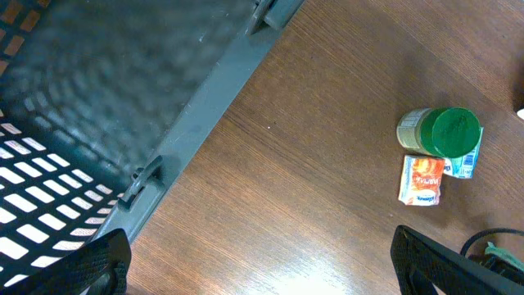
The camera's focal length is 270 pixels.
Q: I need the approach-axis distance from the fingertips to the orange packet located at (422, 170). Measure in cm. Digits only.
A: 27.5
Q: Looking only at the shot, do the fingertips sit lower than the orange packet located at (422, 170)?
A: yes
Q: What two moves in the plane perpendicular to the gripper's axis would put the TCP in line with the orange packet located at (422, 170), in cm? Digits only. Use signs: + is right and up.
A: [24.3, -13.6]
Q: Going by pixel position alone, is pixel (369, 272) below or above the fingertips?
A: below
